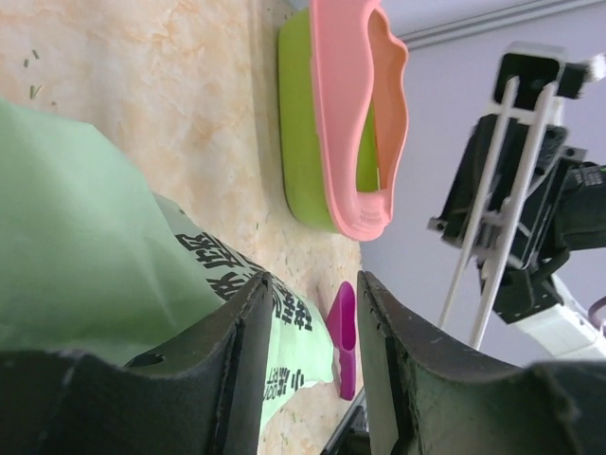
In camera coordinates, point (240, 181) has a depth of 18.9 in.
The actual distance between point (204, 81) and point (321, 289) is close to 15.1 in.
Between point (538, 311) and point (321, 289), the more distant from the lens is point (321, 289).
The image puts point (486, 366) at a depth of 2.6 in.
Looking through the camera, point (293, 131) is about 22.3 in away.
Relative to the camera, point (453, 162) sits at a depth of 35.2 in.
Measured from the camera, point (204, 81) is 17.0 in away.
